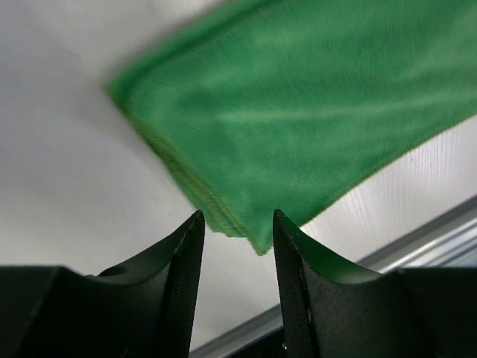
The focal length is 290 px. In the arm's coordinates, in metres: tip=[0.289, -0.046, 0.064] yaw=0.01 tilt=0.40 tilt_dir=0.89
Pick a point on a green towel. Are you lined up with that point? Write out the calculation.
Green towel: at (277, 102)
Going straight down, the gripper lands at: (217, 166)
Offset right in the image ≈ 0.039 m
Offset up in the image ≈ 0.039 m
Image right, in the arm's axes = (cos(yaw), sin(yaw)) = (cos(0.01), sin(0.01)) = (1.000, 0.010)
Image up, in the arm's axes = (-sin(yaw), cos(yaw)) = (-0.010, 1.000)
Move = offset right * image right + offset up * image up = 0.039 * (1.000, 0.010) + 0.039 * (-0.010, 1.000) = (0.039, 0.039) m
Target = tip + move = (0.289, -0.046) + (0.039, 0.039) = (0.328, -0.007) m
Distance to move = sqrt(0.039^2 + 0.039^2) = 0.055 m
Lined up (within 0.02 m)? 0.055 >= 0.02, so no
